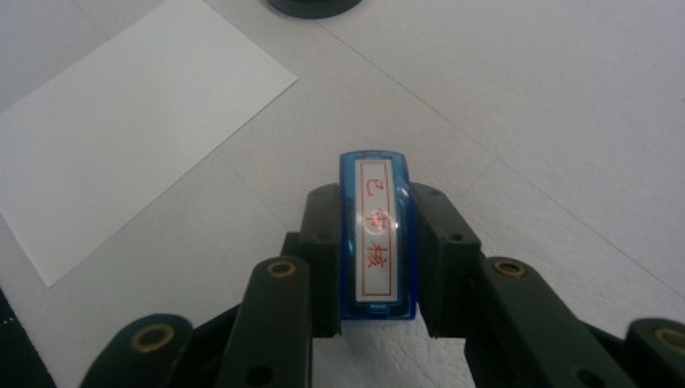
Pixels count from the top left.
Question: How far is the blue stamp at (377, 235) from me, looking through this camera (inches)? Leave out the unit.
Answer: 3.6

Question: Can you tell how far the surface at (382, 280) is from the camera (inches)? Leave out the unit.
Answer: 3.5

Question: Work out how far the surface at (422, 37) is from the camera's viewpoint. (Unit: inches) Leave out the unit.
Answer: 7.5

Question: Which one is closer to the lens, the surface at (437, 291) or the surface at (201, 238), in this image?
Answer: surface at (437, 291)

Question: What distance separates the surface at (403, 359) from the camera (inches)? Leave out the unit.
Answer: 5.3

